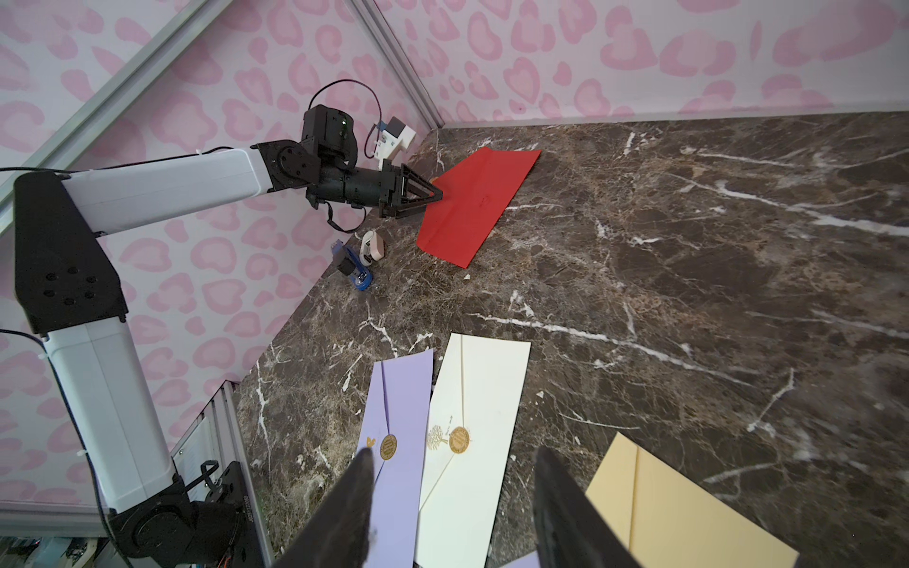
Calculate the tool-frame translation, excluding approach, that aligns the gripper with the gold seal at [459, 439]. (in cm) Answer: 0.7 centimetres to the right; 20.5 centimetres down
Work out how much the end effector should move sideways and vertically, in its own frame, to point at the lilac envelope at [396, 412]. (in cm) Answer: 7.3 centimetres to the left; 22.9 centimetres down
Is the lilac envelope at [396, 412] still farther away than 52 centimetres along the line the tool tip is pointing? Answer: no
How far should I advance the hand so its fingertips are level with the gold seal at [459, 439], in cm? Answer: 17.6 centimetres
